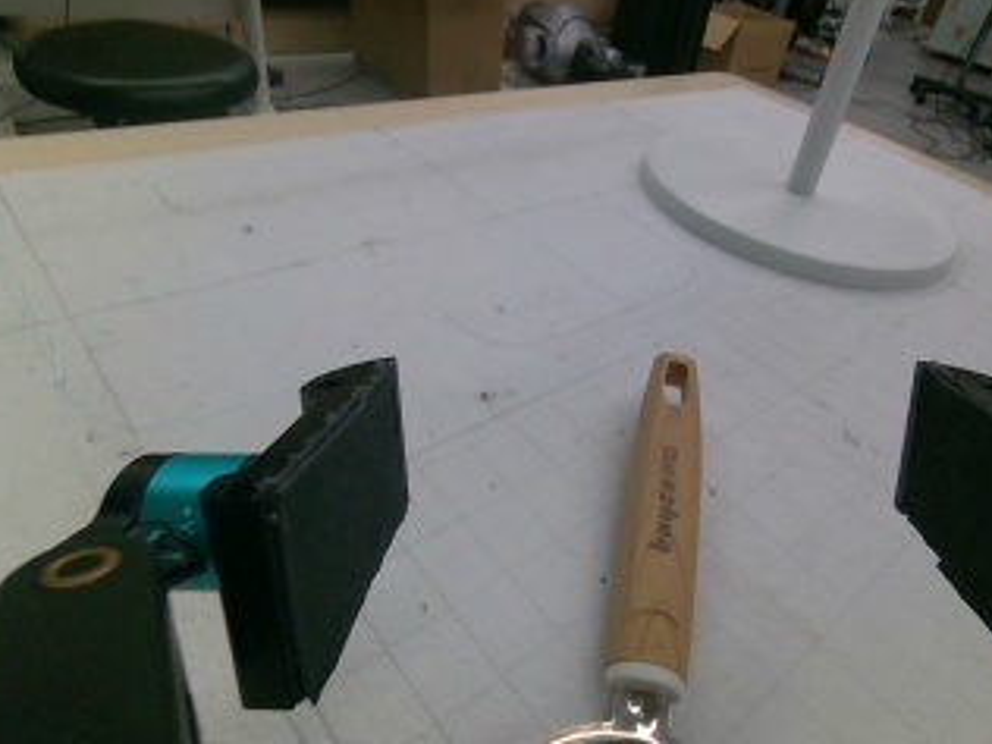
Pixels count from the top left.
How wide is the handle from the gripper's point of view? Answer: About 2.1 centimetres
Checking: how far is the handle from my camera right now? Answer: About 19.1 centimetres
